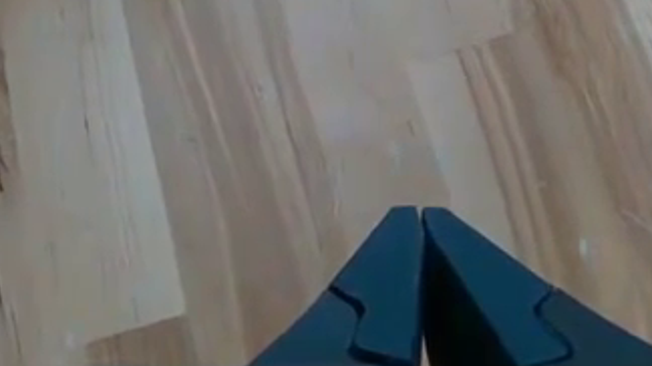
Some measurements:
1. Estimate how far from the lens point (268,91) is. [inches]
9in
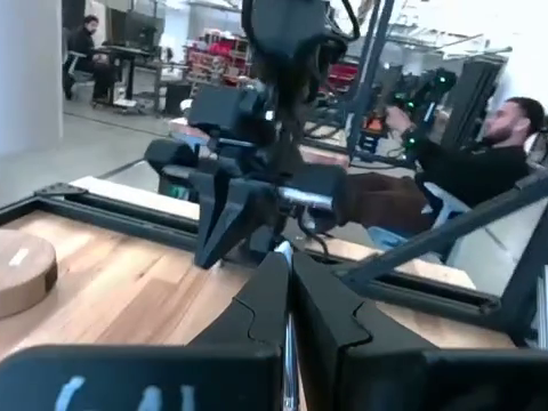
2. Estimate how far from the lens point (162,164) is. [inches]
13in
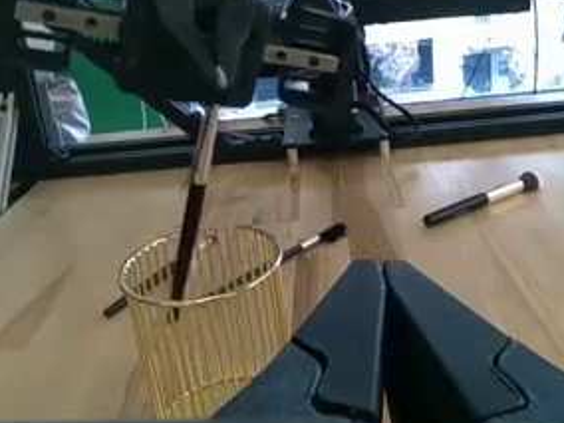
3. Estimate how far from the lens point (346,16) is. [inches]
27in
